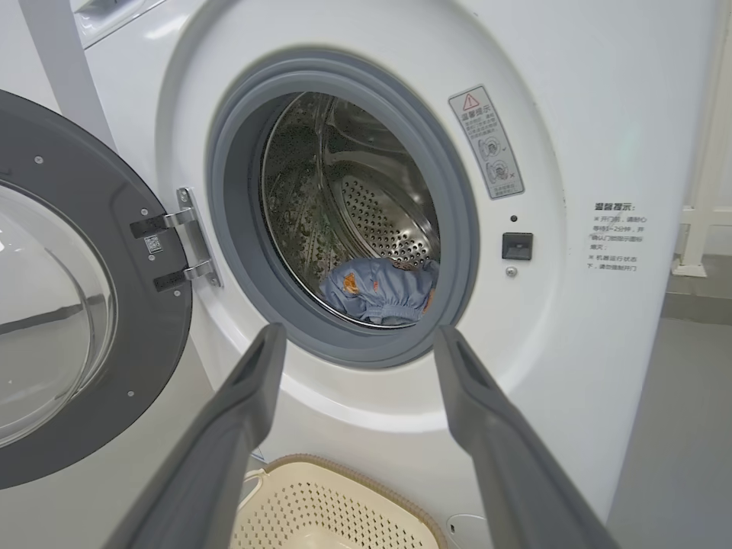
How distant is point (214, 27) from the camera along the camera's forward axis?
1.058 ft

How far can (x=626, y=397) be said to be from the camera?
0.278 m

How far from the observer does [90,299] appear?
0.401 metres

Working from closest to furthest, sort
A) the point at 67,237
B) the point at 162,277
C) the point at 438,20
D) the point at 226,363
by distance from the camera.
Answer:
1. the point at 438,20
2. the point at 67,237
3. the point at 162,277
4. the point at 226,363

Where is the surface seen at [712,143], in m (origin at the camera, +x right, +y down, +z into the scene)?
(0.724, -0.274, 0.777)

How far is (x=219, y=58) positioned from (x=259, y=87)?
0.052 metres

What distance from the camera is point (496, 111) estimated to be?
0.839 ft

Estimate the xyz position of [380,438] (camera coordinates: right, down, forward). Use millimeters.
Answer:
(18, 195, 442)

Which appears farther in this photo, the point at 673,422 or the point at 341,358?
the point at 673,422

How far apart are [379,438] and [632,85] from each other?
1.326 ft

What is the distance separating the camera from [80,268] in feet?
1.271

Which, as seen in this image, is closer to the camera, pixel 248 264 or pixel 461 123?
pixel 461 123

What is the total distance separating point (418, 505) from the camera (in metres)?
0.454

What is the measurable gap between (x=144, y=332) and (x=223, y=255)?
0.135 meters

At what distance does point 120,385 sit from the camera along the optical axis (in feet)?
1.470

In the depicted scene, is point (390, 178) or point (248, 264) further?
point (390, 178)

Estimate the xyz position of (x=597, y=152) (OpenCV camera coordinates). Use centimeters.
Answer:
(13.9, -7.3, 22.6)

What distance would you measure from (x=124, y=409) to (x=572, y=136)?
1.827ft

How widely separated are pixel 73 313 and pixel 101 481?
0.485m

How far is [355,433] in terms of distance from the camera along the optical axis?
461mm

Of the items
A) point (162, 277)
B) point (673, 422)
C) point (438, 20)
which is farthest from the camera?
point (673, 422)

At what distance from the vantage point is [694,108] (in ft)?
0.651

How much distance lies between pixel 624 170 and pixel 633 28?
0.075m
